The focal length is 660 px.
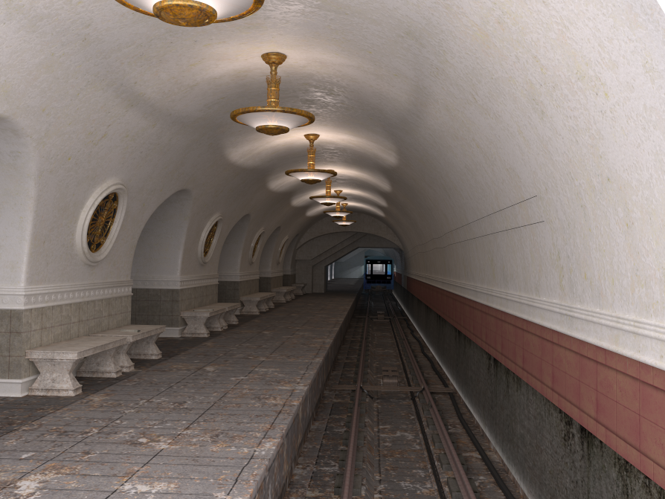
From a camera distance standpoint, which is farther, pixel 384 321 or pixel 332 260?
pixel 332 260

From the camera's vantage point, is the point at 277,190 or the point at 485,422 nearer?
the point at 485,422

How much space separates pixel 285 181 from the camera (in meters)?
17.8

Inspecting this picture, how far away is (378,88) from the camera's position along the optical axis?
8259mm

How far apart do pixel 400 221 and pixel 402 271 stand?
13547 mm

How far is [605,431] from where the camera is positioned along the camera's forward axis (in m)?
4.70

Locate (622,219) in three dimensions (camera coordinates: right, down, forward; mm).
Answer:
(1833, -193, 4152)

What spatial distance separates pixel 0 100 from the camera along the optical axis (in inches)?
230

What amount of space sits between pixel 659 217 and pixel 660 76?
2.83ft

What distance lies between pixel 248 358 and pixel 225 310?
4.41m

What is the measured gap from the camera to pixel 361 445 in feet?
30.6

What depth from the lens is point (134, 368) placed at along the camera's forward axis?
31.1 ft

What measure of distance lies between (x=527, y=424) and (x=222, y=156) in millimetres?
7267

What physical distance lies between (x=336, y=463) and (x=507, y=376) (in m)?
2.48

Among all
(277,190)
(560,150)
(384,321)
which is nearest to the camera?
(560,150)

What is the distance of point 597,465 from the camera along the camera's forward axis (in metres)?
5.15

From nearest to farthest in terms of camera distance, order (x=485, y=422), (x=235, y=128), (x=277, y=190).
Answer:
(x=485, y=422), (x=235, y=128), (x=277, y=190)

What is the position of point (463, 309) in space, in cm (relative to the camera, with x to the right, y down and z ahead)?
(240, 111, 1215)

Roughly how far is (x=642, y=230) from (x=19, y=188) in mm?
6230

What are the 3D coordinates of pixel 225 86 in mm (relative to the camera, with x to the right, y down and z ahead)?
(-1424, -2174, 8764)

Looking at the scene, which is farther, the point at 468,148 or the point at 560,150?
the point at 468,148

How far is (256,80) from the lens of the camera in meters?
8.79

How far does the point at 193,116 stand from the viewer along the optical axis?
9.37 meters
